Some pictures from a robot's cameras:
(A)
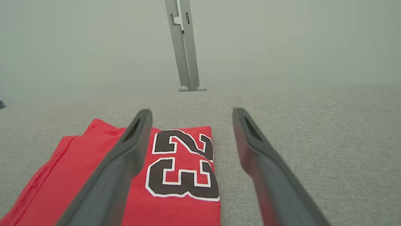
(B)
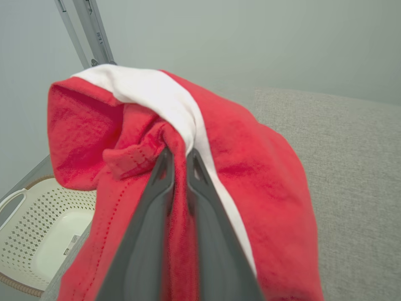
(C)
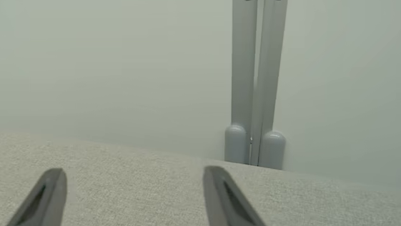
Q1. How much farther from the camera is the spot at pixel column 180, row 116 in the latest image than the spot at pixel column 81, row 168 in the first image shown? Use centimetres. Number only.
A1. 50.3

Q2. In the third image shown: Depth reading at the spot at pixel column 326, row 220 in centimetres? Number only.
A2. 32.9

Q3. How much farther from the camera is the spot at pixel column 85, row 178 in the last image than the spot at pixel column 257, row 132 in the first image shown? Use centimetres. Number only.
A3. 28.6

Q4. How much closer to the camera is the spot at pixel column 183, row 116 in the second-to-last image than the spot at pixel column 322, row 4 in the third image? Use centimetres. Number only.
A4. 45.4

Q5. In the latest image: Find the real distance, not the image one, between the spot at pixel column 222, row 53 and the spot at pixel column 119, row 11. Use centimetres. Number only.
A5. 20.3

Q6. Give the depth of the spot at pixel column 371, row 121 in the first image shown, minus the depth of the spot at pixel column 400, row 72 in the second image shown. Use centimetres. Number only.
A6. -20.6

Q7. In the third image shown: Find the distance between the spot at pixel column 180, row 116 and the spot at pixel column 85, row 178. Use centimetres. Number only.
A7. 37.5

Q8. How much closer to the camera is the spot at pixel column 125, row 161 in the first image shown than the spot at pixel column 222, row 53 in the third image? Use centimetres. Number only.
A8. 56.8

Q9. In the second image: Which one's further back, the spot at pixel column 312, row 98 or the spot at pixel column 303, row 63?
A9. spot at pixel column 303, row 63

